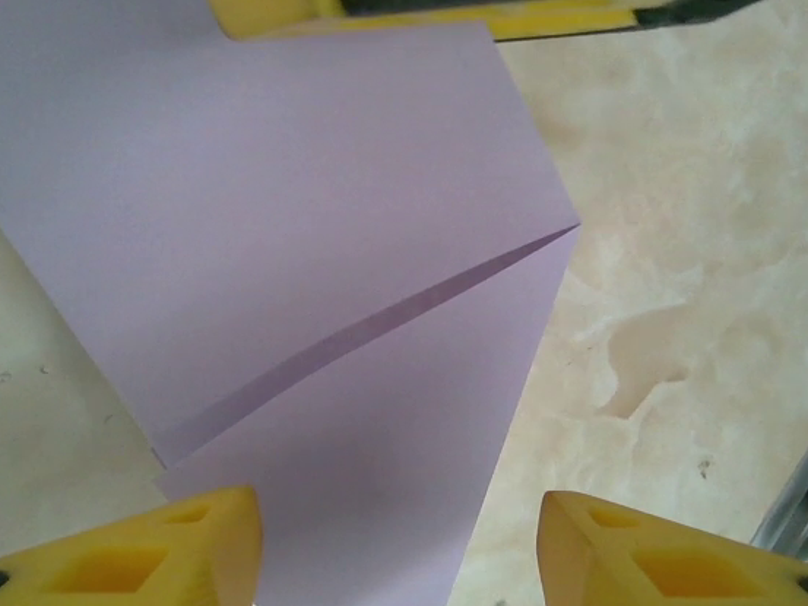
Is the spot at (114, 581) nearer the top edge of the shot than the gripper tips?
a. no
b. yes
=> a. no
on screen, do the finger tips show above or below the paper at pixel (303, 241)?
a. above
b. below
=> b. below
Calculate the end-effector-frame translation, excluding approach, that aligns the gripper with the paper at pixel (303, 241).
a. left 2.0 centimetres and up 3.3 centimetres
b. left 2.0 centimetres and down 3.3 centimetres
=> a. left 2.0 centimetres and up 3.3 centimetres
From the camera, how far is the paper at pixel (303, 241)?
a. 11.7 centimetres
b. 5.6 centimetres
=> a. 11.7 centimetres
